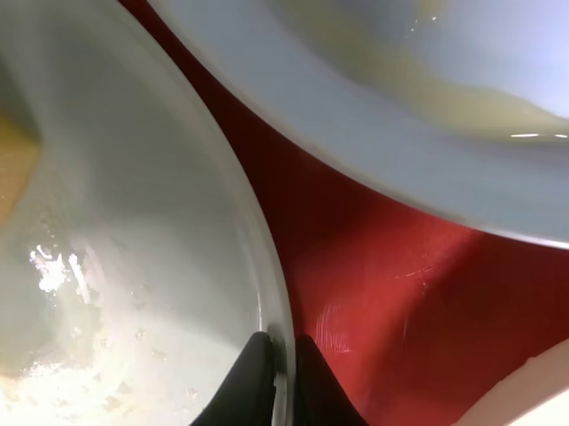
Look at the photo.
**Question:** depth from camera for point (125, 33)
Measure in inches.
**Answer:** About 3 inches

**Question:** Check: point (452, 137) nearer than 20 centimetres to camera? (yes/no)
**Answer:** Yes

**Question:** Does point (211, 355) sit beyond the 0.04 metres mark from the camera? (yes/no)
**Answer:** Yes

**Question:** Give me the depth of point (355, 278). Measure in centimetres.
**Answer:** About 9 centimetres

